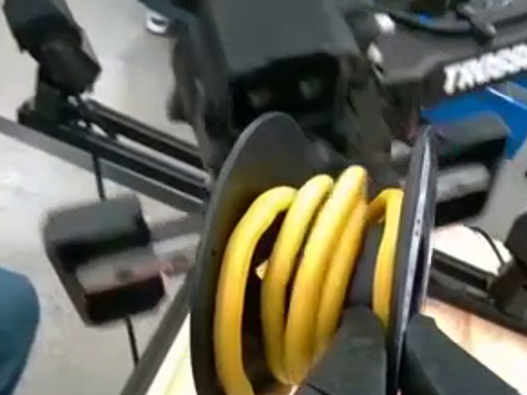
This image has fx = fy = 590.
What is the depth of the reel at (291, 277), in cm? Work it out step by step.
Real span ≈ 4.2 cm
Endpoints: (196, 265), (424, 295)
Span in pixels = √((424 - 196)² + (295 - 265)²) = 230 px
Depth = focal length · real span / span in pixels = 590 · 4.2 / 230 = 10.8 cm
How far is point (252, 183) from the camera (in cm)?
12.5
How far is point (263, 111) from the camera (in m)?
0.210
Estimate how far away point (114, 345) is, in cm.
137.6
